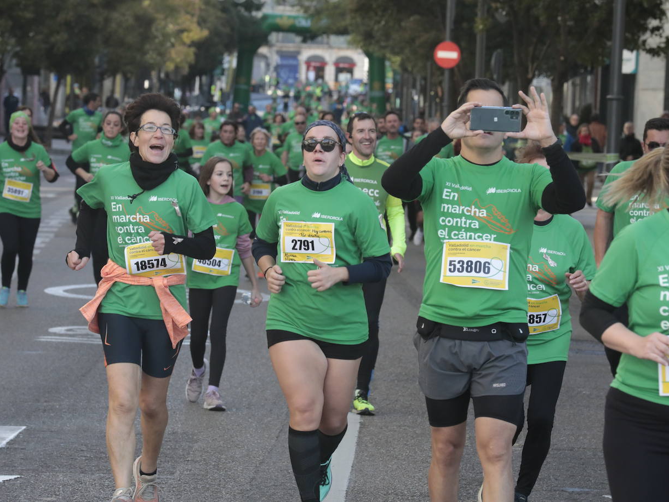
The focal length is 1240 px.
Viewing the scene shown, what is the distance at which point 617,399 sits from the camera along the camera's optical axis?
3989 millimetres

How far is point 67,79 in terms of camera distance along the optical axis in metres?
70.7

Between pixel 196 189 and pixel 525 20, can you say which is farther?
pixel 525 20

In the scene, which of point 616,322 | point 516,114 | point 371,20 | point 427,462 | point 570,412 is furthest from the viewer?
point 371,20

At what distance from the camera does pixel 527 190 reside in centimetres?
503

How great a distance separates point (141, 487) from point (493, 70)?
17523 mm

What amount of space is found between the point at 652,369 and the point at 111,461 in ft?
8.38

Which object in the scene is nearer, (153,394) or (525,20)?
(153,394)

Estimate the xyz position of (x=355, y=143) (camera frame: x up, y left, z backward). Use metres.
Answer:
(0.73, -0.15, -8.49)

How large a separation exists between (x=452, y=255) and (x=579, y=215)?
20.5 metres

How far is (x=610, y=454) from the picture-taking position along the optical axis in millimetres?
3934

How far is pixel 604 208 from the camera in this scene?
7246 mm

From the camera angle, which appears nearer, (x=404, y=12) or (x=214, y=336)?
(x=214, y=336)

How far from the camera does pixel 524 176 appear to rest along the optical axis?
5.04 m

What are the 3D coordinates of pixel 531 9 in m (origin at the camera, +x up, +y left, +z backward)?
(4.37, -3.58, -22.50)

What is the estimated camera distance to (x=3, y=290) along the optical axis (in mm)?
12212

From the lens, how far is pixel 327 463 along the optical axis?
5.61 m

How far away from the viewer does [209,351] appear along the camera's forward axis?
10326 mm

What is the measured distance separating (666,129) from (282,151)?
14.0 meters

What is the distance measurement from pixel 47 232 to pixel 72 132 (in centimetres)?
166

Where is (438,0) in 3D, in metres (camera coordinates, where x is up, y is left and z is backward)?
(6.96, -2.90, -34.53)

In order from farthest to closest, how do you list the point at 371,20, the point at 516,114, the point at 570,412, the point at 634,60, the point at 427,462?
the point at 371,20
the point at 634,60
the point at 570,412
the point at 427,462
the point at 516,114

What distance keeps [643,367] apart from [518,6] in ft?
62.2
